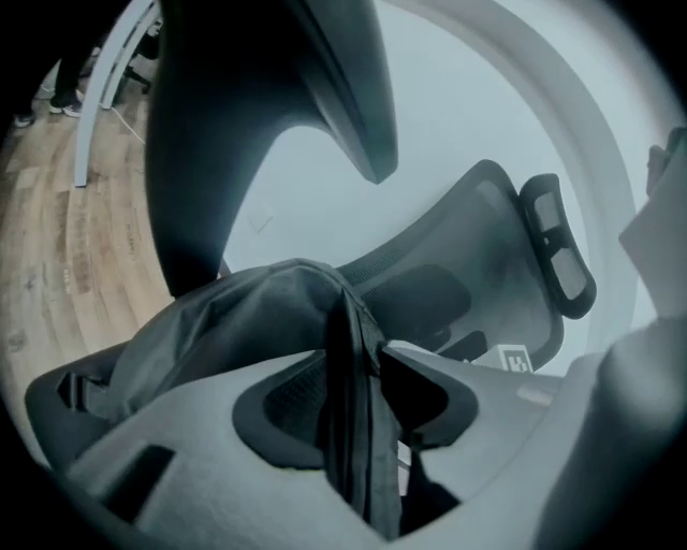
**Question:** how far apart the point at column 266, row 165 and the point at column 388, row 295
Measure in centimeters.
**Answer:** The straight-line distance between the point at column 266, row 165 and the point at column 388, row 295 is 53.9 centimetres.

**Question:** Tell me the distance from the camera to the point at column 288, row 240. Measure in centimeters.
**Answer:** The distance from the camera to the point at column 288, row 240 is 46.4 centimetres.

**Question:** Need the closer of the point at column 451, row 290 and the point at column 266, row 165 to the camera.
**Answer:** In the depth comparison of the point at column 451, row 290 and the point at column 266, row 165, the closer one is the point at column 451, row 290.

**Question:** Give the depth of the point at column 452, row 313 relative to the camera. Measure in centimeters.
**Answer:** The estimated depth of the point at column 452, row 313 from the camera is 28.7 centimetres.

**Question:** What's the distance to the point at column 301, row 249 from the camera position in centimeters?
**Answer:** The point at column 301, row 249 has a depth from the camera of 45.5 centimetres.

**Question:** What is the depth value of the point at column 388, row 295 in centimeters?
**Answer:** The point at column 388, row 295 sits 30.8 centimetres from the camera.

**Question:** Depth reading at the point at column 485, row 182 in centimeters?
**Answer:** The camera sees the point at column 485, row 182 at a depth of 26.9 centimetres.

